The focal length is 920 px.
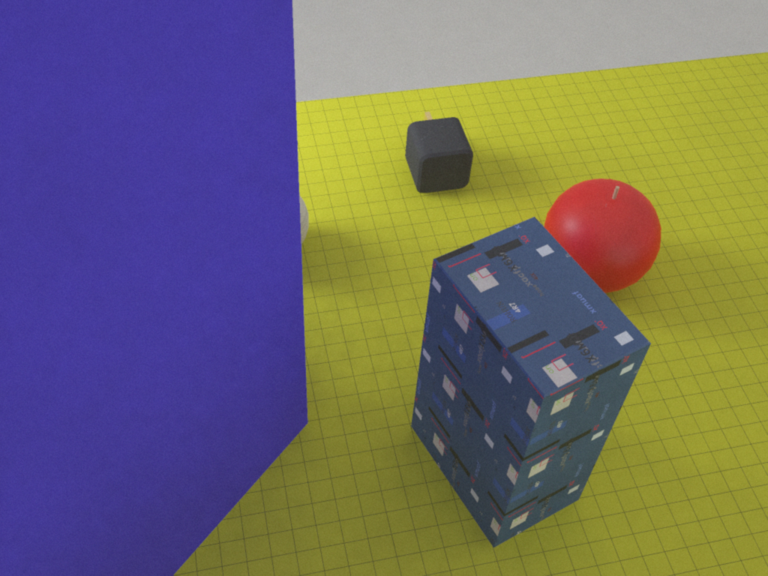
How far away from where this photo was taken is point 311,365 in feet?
2.002

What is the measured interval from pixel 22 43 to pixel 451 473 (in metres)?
0.376

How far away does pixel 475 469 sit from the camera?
20.22 inches

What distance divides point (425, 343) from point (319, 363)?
123 millimetres

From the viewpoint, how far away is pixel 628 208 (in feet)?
2.013

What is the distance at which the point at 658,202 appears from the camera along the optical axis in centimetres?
72.3

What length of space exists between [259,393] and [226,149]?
17.9 cm

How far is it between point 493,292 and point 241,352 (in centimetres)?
12.7

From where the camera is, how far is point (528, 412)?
1.404ft

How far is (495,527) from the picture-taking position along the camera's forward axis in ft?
1.705

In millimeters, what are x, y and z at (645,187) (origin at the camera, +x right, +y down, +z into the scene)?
(209, -80, 733)

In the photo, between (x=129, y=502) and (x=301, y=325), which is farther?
(x=301, y=325)

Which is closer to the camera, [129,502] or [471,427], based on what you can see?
[129,502]

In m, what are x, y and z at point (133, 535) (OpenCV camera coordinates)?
(-0.123, 0.122, 0.450)

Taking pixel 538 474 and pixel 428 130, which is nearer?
pixel 538 474

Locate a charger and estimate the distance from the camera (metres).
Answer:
(438, 154), 0.687 metres

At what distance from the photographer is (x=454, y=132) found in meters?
0.702

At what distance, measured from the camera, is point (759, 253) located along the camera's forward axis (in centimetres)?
69.3
